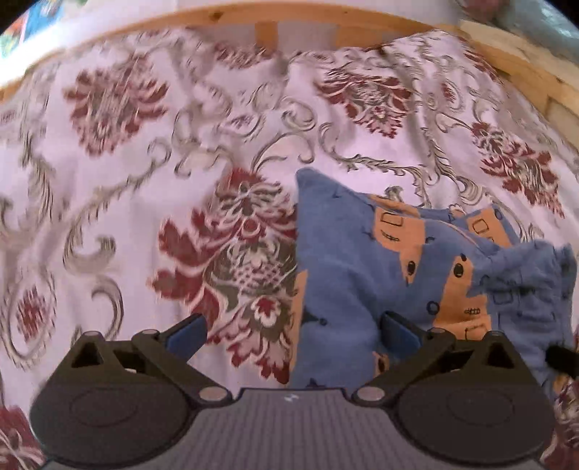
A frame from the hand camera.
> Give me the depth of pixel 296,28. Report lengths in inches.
Looks like 17.3 in.
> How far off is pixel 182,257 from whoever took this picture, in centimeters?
Approximately 18.3 cm.
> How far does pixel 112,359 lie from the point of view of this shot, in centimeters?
Estimated at 6.4 cm.
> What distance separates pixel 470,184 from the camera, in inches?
Depth: 9.8 in.
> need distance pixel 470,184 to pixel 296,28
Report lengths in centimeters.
The distance is about 49.3 cm.
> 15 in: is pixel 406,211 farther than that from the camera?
No.
